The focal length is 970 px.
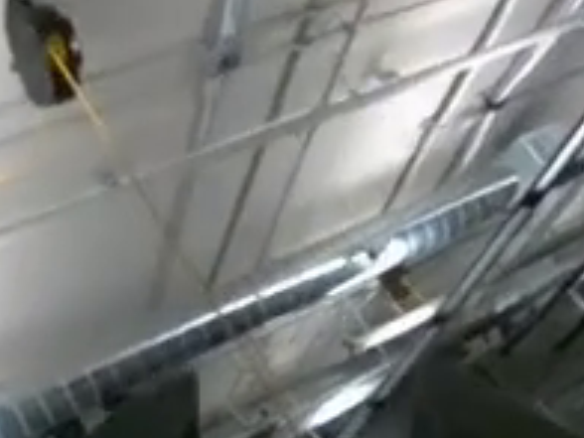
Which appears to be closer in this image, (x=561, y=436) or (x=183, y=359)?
(x=561, y=436)

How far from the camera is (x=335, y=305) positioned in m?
5.010

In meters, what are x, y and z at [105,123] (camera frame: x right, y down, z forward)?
(-0.605, -0.306, 3.076)

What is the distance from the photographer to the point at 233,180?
377.8cm

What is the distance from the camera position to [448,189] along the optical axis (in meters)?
4.948

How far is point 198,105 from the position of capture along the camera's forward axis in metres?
3.283

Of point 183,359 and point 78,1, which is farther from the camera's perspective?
point 183,359

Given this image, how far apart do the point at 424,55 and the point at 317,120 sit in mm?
523

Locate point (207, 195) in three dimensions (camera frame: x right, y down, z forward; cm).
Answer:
(-33.8, -9.1, 374.3)

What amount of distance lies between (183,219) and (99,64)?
3.390 ft

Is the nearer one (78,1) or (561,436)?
(561,436)

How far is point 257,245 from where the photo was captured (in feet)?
14.191

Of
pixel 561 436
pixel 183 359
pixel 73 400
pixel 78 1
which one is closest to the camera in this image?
pixel 561 436

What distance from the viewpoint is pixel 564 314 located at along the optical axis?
5.835 meters

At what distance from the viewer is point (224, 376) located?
4.925m

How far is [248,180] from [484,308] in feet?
7.607

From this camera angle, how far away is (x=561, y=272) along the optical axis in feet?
18.813

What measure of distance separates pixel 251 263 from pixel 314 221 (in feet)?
1.134

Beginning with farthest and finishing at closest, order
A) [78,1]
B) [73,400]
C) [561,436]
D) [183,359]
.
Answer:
1. [183,359]
2. [73,400]
3. [78,1]
4. [561,436]

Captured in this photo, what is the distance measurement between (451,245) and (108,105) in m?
2.620

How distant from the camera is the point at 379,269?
4845 millimetres

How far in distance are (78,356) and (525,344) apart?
9.569ft

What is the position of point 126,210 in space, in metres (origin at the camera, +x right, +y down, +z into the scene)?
(-0.614, -0.032, 3.514)
